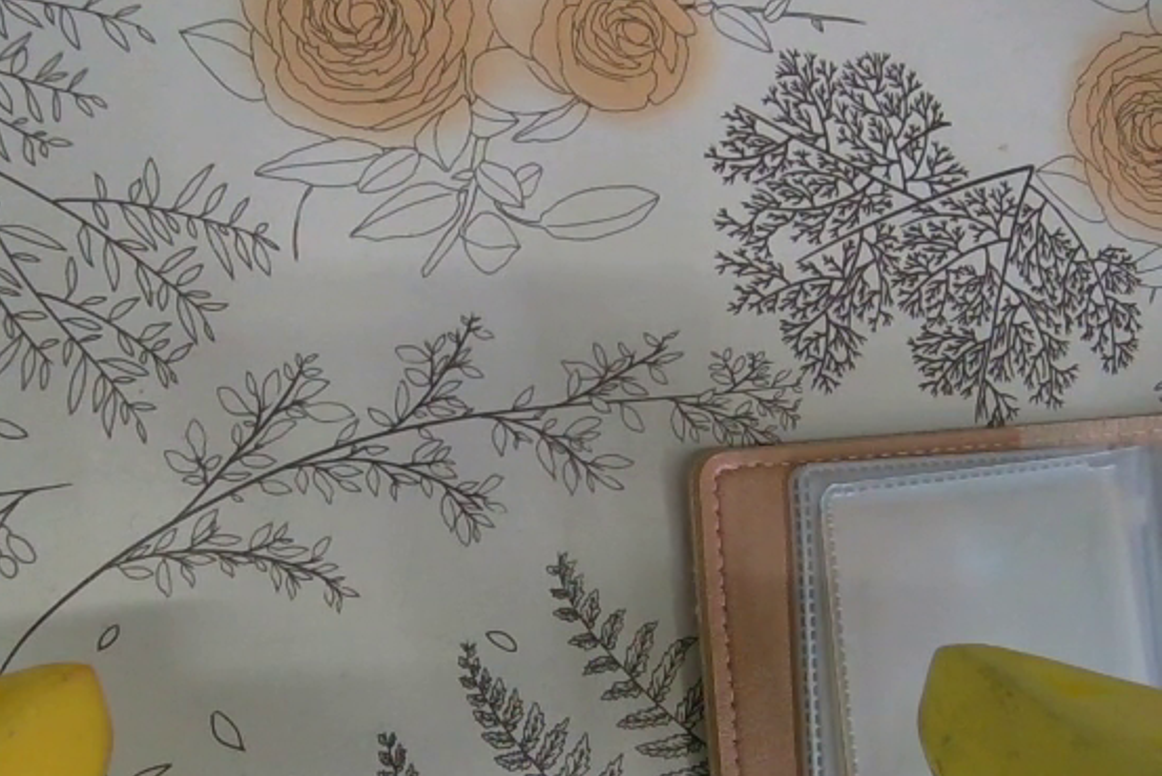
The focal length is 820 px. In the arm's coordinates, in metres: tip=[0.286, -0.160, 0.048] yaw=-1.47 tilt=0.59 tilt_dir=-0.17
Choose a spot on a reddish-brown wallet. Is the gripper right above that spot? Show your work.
Reddish-brown wallet: pixel (753, 690)
Spot straight below the gripper: (472, 643)
Offset right in the image ≈ 0.043 m
Offset up in the image ≈ -0.008 m
Image right, in the arm's axes = (cos(yaw), sin(yaw)) = (cos(-1.47), sin(-1.47)) = (0.101, -0.995)
Image up, in the arm's axes = (-sin(yaw), cos(yaw)) = (0.995, 0.101)
Move = offset right × image right + offset up × image up = 0.043 × (0.101, -0.995) + (-0.008) × (0.995, 0.101) = (-0.004, -0.044) m
New position = tip + move = (0.286, -0.160) + (-0.004, -0.044) = (0.282, -0.204) m
Length of the move = √((-0.004)² + (-0.044)²) = 0.044 m
Lined up (within 0.02 m)? 0.044 ≥ 0.02, so no
